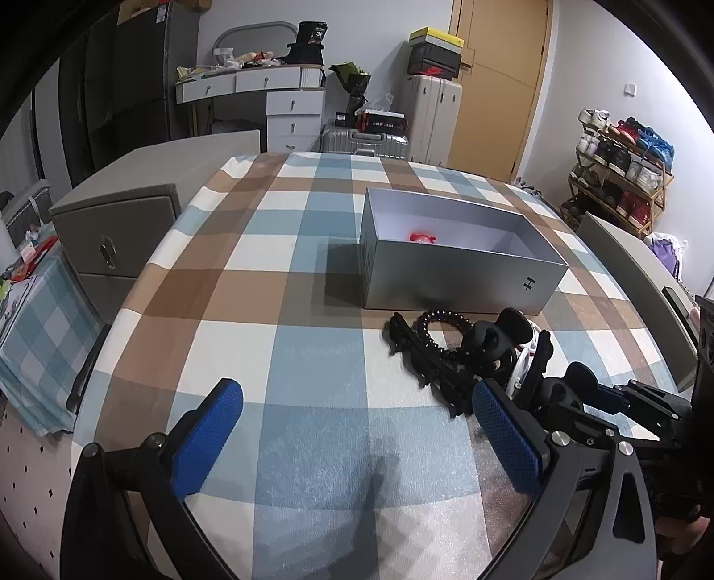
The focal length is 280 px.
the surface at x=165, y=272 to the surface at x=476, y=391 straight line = 10.8 in
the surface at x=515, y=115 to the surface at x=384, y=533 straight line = 104.6 in
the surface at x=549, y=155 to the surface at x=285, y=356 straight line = 99.6 in
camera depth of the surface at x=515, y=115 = 64.1 in
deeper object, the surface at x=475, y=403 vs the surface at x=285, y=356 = the surface at x=285, y=356
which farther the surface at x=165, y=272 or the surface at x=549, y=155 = the surface at x=549, y=155
